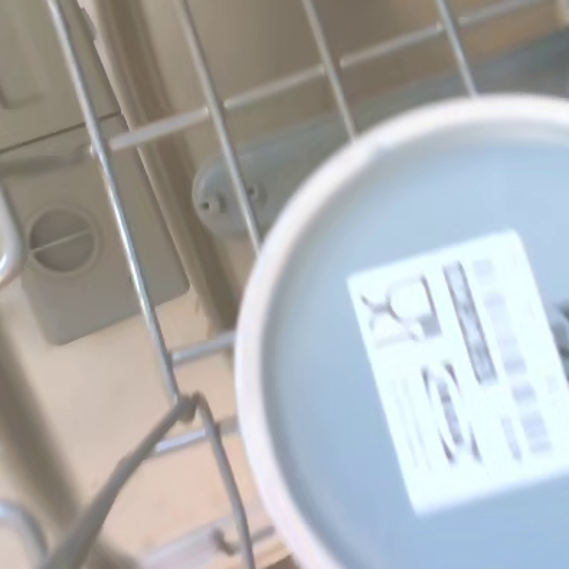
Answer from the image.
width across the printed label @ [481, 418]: 26 millimetres
